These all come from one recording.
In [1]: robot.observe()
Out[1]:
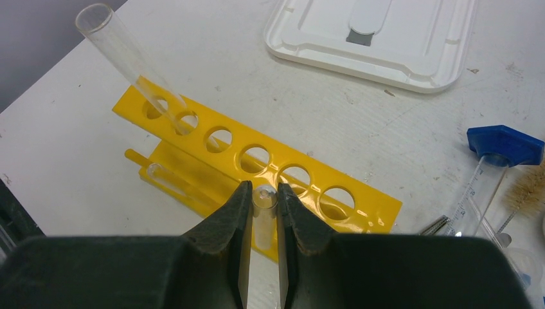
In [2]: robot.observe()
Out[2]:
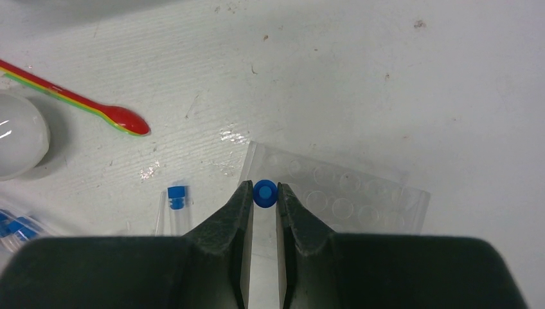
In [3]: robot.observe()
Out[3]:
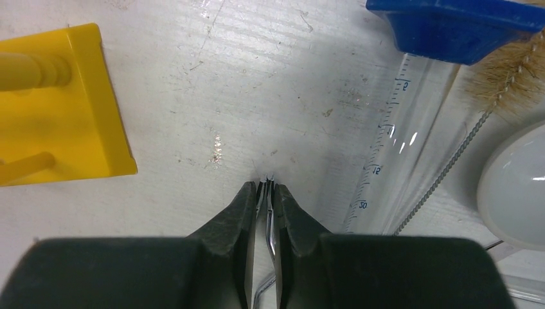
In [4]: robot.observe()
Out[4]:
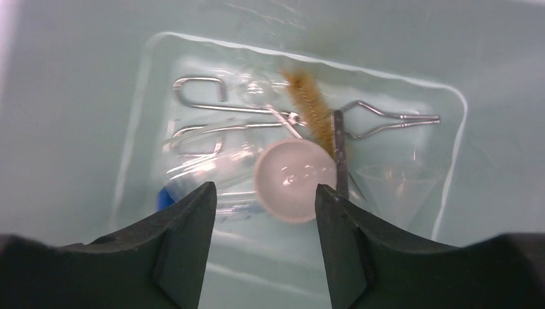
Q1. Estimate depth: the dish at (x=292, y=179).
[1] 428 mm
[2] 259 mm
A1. [2] 259 mm

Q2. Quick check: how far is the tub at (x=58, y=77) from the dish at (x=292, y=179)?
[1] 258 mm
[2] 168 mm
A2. [1] 258 mm

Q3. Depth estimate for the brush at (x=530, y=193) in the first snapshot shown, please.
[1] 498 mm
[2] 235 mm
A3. [2] 235 mm

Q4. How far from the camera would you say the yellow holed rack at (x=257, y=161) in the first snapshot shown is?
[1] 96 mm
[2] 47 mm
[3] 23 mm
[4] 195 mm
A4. [4] 195 mm

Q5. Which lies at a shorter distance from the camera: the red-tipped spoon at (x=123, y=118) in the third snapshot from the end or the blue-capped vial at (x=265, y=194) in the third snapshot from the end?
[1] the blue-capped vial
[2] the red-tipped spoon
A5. [1] the blue-capped vial

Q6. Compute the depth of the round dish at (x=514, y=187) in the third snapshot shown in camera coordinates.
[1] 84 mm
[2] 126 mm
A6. [2] 126 mm

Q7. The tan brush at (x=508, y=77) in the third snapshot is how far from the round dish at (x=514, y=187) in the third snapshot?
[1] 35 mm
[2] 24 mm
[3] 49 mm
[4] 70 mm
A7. [3] 49 mm

